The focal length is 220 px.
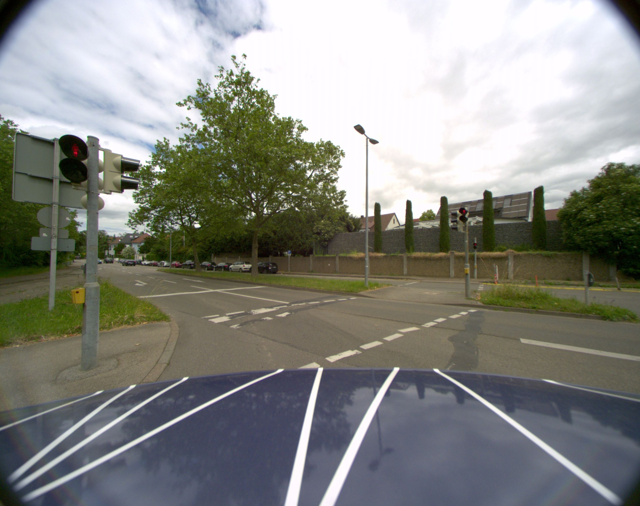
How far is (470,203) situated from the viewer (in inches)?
1779

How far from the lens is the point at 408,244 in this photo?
23908 mm

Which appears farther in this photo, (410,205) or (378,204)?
(378,204)

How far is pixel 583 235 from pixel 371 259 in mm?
15599

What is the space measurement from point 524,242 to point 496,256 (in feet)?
13.6

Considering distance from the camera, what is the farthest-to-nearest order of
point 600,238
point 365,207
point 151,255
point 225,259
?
point 151,255
point 225,259
point 600,238
point 365,207

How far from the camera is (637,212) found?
14.1m

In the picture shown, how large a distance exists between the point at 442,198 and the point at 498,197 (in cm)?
2957

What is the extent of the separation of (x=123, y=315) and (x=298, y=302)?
5.27m

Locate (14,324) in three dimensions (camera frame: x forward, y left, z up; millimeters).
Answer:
(4692, 6399, -1437)

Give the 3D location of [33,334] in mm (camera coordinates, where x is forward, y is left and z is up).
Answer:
(4276, 5477, -1502)

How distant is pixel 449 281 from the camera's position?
18.8 m

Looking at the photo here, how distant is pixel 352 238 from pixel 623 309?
23.0m

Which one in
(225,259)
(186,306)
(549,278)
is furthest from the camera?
(225,259)

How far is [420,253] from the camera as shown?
71.2 feet

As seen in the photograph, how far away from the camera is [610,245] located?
49.3ft

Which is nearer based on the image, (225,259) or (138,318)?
(138,318)

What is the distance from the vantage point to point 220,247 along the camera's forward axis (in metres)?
42.0

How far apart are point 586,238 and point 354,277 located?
17.3 m

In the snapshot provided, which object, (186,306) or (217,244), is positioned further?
(217,244)

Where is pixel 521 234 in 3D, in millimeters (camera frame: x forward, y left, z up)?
(19974, -17837, 1846)

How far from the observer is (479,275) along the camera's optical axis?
19.1 metres

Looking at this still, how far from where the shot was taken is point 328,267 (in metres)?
28.0
